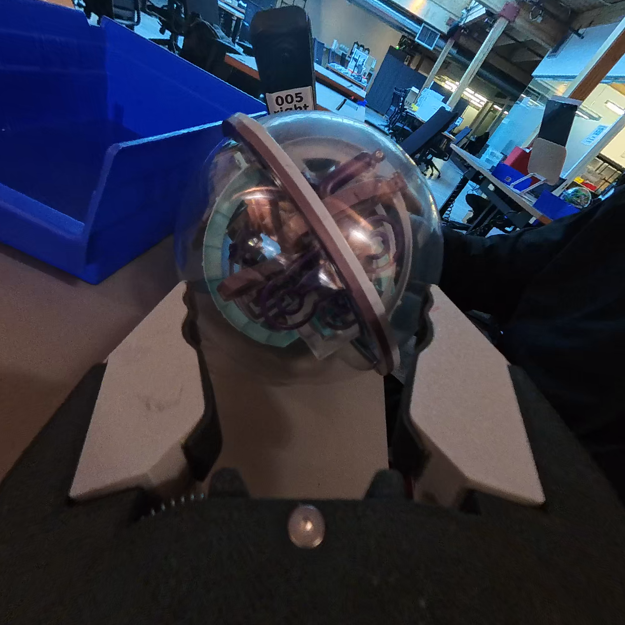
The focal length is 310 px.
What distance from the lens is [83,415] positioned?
7.2cm

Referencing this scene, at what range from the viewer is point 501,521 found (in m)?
0.055

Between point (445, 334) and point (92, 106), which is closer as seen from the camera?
point (445, 334)

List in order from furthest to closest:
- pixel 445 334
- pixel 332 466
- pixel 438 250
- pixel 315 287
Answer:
1. pixel 332 466
2. pixel 438 250
3. pixel 315 287
4. pixel 445 334

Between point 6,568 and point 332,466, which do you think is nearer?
point 6,568

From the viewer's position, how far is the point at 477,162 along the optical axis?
9.784 ft

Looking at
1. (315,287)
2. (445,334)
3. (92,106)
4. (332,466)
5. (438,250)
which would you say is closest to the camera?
(445,334)

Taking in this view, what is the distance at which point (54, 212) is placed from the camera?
17.5 centimetres

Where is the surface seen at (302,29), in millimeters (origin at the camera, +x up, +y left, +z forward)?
(206, 7, 225)

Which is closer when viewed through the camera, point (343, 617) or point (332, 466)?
point (343, 617)

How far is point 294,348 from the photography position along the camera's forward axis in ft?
0.450

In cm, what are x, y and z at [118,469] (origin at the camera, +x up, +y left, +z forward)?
(-3.1, 3.8, 6.1)

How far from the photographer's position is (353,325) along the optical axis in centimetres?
12.2

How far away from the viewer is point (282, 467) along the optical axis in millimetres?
180

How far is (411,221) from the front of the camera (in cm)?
13.7

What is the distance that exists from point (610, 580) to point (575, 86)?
16.303 ft

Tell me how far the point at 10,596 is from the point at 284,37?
30.4 centimetres

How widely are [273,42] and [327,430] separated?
0.282 metres

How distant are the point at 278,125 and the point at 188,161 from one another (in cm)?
12.7

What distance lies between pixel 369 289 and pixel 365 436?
146mm

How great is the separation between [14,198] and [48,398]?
0.366 feet

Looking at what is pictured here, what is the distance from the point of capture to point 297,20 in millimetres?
223

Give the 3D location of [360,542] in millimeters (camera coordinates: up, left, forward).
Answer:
(-35, -7, 49)
